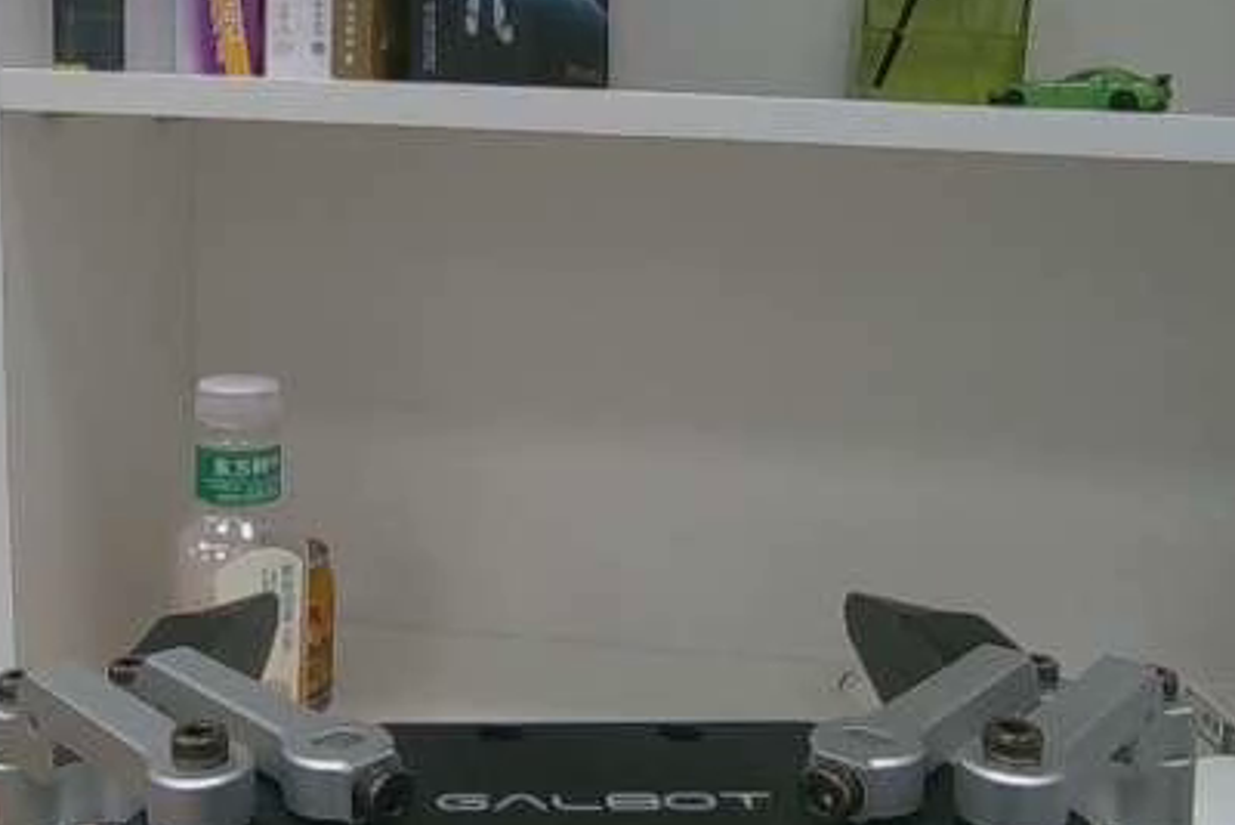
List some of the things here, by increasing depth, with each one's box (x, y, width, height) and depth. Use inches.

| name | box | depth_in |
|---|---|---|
| green toy car | [988, 68, 185, 43] | 22.0 |
| clear plastic bottle | [170, 374, 117, 238] | 22.5 |

